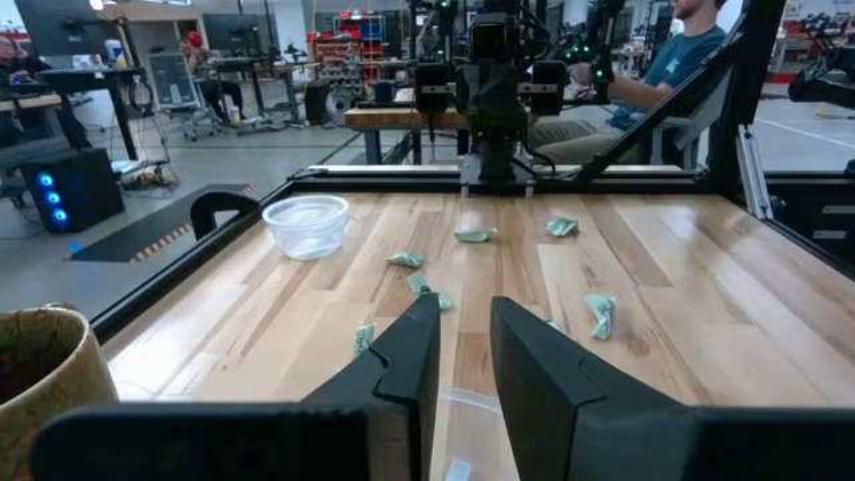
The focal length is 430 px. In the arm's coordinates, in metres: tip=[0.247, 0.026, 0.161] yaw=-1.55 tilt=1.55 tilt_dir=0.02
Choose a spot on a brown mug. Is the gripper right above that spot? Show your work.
Brown mug: at (55, 374)
Where the gripper would land: below the picture
Offset right in the picture ≈ -0.177 m
Offset up in the picture ≈ 0.059 m
Picture right, in the arm's axes = (cos(yaw), sin(yaw)) = (cos(-1.55), sin(-1.55)) = (0.021, -1.000)
Picture up, in the arm's axes = (-sin(yaw), cos(yaw)) = (1.000, 0.021)
Move = offset right × picture right + offset up × picture up = -0.177 × (0.021, -1.000) + 0.059 × (1.000, 0.021) = (0.055, 0.178) m
Target = tip + move = (0.247, 0.026) + (0.055, 0.178) = (0.302, 0.204) m
Length of the move = √(0.055² + 0.178²) = 0.186 m
Lined up (within 0.02 m)? 0.186 ≥ 0.02, so no
